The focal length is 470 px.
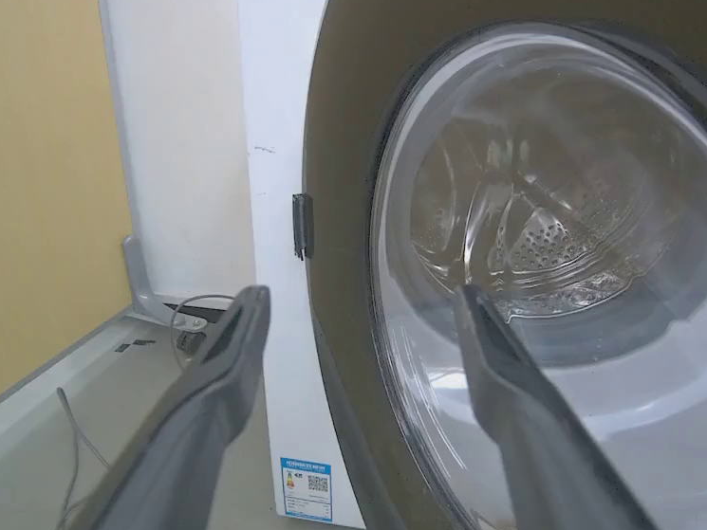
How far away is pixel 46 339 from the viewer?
0.92 meters

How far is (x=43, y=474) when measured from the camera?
771 mm

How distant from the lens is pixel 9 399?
2.847 ft

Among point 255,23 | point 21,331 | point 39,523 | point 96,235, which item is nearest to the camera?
point 255,23

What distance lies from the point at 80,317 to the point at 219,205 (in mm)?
378

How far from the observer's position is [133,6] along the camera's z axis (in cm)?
94.9

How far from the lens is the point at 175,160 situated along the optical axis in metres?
1.06

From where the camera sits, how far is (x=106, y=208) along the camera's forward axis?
103.6 cm

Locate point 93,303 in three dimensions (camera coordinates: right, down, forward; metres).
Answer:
(-0.570, 0.086, 1.030)

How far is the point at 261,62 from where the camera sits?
418 millimetres

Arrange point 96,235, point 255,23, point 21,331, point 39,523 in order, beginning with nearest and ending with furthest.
point 255,23 → point 39,523 → point 21,331 → point 96,235

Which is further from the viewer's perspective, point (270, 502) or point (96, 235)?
point (96, 235)

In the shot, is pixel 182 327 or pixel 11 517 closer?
pixel 11 517

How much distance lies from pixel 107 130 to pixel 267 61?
0.75 metres

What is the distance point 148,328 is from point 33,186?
1.532 ft

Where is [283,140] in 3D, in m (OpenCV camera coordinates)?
(-0.066, -0.116, 0.438)

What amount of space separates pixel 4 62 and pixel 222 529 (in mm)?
828

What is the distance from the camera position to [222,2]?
0.91 metres

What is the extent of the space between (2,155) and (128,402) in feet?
1.66

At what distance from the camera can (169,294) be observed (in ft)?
3.98

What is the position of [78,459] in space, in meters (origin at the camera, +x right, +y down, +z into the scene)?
(-0.476, 0.337, 0.803)

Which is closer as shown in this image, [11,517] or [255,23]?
[255,23]

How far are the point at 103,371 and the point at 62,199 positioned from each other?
388 mm
